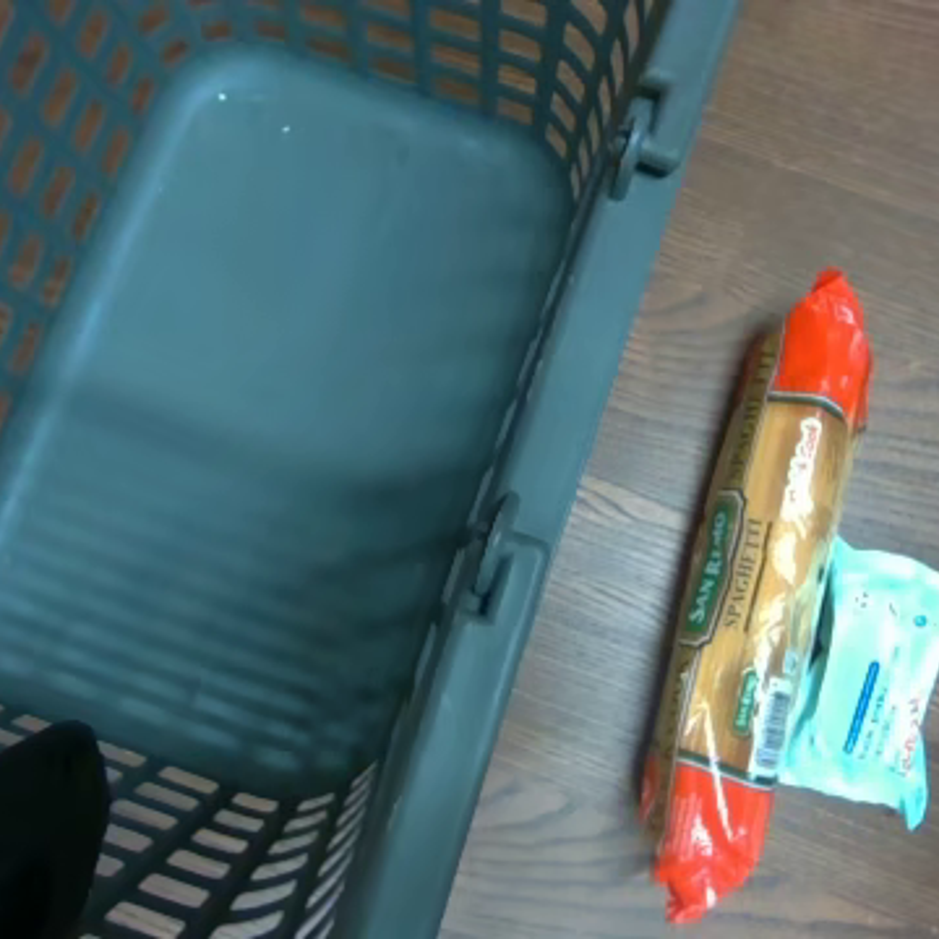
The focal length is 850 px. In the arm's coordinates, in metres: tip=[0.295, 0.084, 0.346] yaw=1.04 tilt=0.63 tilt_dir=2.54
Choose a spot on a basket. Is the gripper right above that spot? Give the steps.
Basket: pixel (178, 264)
Where the gripper would land: (501, 654)
Offset right in the picture ≈ -0.172 m
Offset up in the picture ≈ 0.198 m
Picture right, in the arm's axes = (cos(yaw), sin(yaw)) = (cos(1.04), sin(1.04)) = (0.506, 0.862)
Picture up, in the arm's axes = (-sin(yaw), cos(yaw)) = (-0.862, 0.506)
Move = offset right × picture right + offset up × picture up = -0.172 × (0.506, 0.862) + 0.198 × (-0.862, 0.506) = (-0.258, -0.048) m
Goal = tip + move = (0.295, 0.084) + (-0.258, -0.048) = (0.037, 0.036) m
Distance to move = √((-0.258)² + (-0.048)²) = 0.262 m
Lined up (within 0.02 m)? 0.262 ≥ 0.02, so no
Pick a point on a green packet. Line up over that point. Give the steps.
Green packet: pixel (895, 609)
Where the gripper would land: (501, 654)
Offset right in the picture ≈ 0.197 m
Offset up in the picture ≈ 0.024 m
Picture right, in the arm's axes = (cos(yaw), sin(yaw)) = (cos(1.04), sin(1.04)) = (0.506, 0.862)
Picture up, in the arm's axes = (-sin(yaw), cos(yaw)) = (-0.862, 0.506)
Move = offset right × picture right + offset up × picture up = 0.197 × (0.506, 0.862) + 0.024 × (-0.862, 0.506) = (0.079, 0.182) m
Goal = tip + move = (0.295, 0.084) + (0.079, 0.182) = (0.374, 0.266) m
Distance to move = √(0.079² + 0.182²) = 0.198 m
Lined up before the move (within 0.02 m)? 0.198 ≥ 0.02, so no
